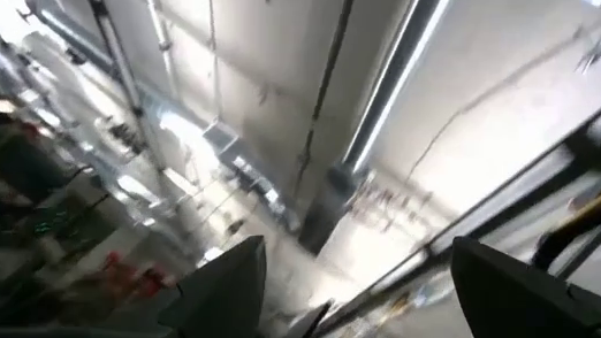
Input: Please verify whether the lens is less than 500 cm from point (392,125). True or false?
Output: true
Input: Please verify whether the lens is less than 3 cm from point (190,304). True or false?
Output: false
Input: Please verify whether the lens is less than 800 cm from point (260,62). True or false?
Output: true
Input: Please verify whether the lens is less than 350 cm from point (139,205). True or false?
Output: false
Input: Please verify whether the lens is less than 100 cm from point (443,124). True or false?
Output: false
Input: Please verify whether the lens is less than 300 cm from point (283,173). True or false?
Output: false
